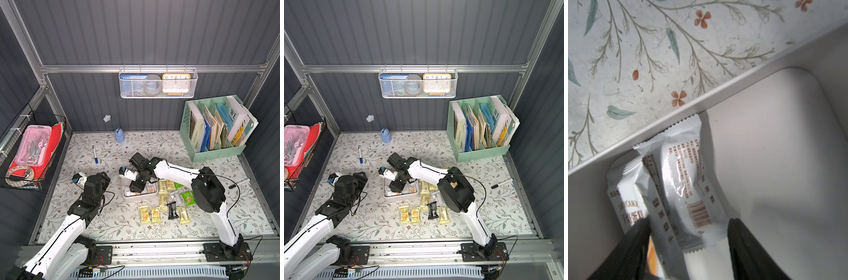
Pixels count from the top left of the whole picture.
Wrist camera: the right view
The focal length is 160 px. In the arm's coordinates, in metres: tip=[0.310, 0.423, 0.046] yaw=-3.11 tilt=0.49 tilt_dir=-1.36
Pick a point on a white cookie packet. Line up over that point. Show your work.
White cookie packet: at (683, 183)
Going straight down, the gripper lands at: (691, 222)
Gap right in the picture: about -0.005 m
Gap up in the picture: about 0.023 m
Picture right, in the arm's axes = (cos(yaw), sin(yaw)) = (cos(-3.11), sin(-3.11)) = (-1.000, -0.032)
Picture up, in the arm's axes = (-sin(yaw), cos(yaw)) = (0.032, -1.000)
Move = gap right * picture right + gap up * picture up = -0.005 * (-1.000, -0.032) + 0.023 * (0.032, -1.000) = (0.006, -0.023) m
New position = tip + move = (0.310, 0.423) + (0.006, -0.023) = (0.316, 0.400) m
Length of the move = sqrt(0.006^2 + (-0.023)^2) = 0.024 m
Lined up to begin with (within 0.02 m)? 0.024 >= 0.02, so no
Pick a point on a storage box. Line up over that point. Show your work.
Storage box: at (787, 170)
Going straight down, the gripper lands at: (691, 222)
Gap right in the picture: about 0.071 m
Gap up in the picture: about 0.029 m
Picture right, in the arm's axes = (cos(yaw), sin(yaw)) = (cos(-3.11), sin(-3.11)) = (-1.000, -0.032)
Picture up, in the arm's axes = (-sin(yaw), cos(yaw)) = (0.032, -1.000)
Move = gap right * picture right + gap up * picture up = 0.071 * (-1.000, -0.032) + 0.029 * (0.032, -1.000) = (-0.070, -0.031) m
New position = tip + move = (0.310, 0.423) + (-0.070, -0.031) = (0.240, 0.392) m
Length of the move = sqrt((-0.070)^2 + (-0.031)^2) = 0.077 m
Lined up to begin with (within 0.02 m)? 0.077 >= 0.02, so no
